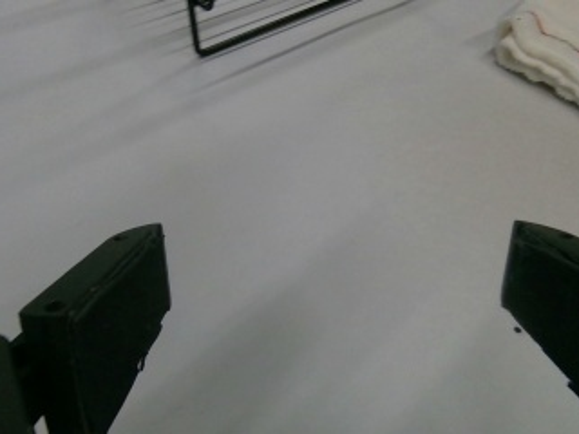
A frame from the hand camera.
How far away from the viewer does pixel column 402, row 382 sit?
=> The camera is separated from pixel column 402, row 382 by 5.6 inches.
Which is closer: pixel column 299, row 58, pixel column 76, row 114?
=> Of pixel column 299, row 58 and pixel column 76, row 114, nearest the camera position is pixel column 76, row 114.
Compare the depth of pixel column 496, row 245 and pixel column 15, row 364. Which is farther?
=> Of the two, pixel column 496, row 245 and pixel column 15, row 364, the farther is pixel column 496, row 245.
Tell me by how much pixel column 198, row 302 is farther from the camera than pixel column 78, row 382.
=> How much farther pixel column 198, row 302 is than pixel column 78, row 382 from the camera: 3.6 inches.
